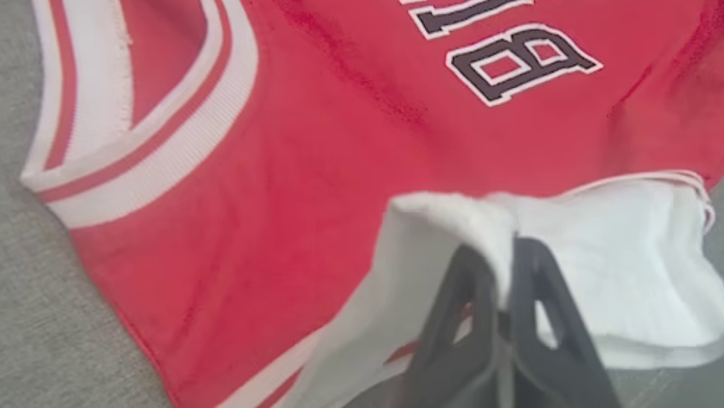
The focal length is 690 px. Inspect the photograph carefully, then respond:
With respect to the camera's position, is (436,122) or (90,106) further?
(436,122)

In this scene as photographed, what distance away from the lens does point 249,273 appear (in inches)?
7.84

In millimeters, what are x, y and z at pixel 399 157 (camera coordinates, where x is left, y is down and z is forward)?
(-12, -15, 225)

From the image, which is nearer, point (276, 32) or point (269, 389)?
point (269, 389)

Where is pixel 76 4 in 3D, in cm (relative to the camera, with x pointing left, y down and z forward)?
(7.8, -5.5, 20.7)

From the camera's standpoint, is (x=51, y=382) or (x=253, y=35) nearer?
(x=51, y=382)

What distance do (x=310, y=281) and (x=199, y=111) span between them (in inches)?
2.23

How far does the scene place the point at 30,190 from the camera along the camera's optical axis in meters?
0.191

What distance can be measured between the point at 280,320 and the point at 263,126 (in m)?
0.057

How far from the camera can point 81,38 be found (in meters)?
0.205

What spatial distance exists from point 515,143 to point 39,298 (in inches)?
5.86

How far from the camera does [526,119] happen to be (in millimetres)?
248

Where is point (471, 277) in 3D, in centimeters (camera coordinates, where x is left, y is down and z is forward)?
(-1.4, 1.0, 9.0)

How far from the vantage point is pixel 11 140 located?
0.635 feet

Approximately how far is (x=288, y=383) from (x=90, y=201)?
0.069m

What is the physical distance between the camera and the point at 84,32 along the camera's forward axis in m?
0.206

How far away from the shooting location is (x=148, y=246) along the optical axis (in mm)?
194

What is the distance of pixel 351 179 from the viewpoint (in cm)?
21.7

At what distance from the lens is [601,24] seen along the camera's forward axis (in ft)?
0.907

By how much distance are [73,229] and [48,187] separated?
0.48 inches

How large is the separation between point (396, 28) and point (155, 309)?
0.390ft
